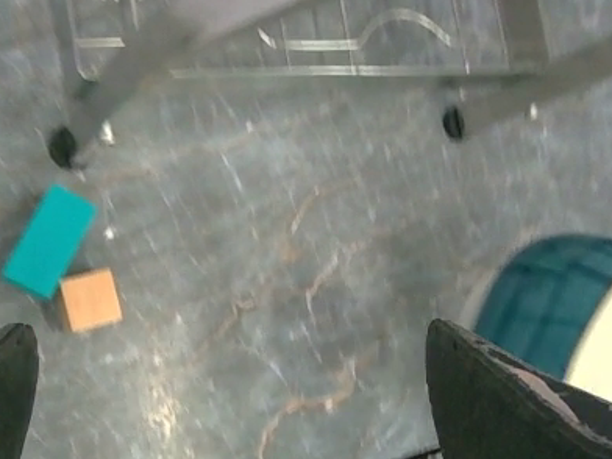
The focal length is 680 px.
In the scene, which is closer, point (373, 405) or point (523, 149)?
point (373, 405)

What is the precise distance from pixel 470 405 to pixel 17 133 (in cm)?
28.3

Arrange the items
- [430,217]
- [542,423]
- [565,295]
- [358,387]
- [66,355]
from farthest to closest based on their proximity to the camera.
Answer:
[430,217], [358,387], [66,355], [565,295], [542,423]

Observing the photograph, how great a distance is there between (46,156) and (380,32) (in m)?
0.236

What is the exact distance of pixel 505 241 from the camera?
48.3 centimetres

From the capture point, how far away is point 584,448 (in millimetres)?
83

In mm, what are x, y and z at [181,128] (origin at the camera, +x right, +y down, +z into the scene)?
(-70, -56, 374)

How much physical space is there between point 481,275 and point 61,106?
291mm

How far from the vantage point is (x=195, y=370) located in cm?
35.8

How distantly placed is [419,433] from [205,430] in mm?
143

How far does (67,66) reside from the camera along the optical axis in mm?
347

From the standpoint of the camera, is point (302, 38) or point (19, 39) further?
point (302, 38)

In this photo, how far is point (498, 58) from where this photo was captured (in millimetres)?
505

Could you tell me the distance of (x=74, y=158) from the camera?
32.9cm

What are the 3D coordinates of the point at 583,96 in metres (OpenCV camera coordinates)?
(0.211, -0.102, 0.546)

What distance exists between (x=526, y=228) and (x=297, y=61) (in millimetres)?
206

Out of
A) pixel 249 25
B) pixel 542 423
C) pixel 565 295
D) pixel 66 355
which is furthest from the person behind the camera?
pixel 66 355

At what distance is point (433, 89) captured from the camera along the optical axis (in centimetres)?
47.0

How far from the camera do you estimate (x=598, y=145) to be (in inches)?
21.50

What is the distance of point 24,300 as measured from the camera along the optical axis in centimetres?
31.9

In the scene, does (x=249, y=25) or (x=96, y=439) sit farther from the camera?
(x=96, y=439)

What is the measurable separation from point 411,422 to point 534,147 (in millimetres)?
223

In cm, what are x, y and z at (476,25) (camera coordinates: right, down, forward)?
(12.0, -14.5, 49.9)
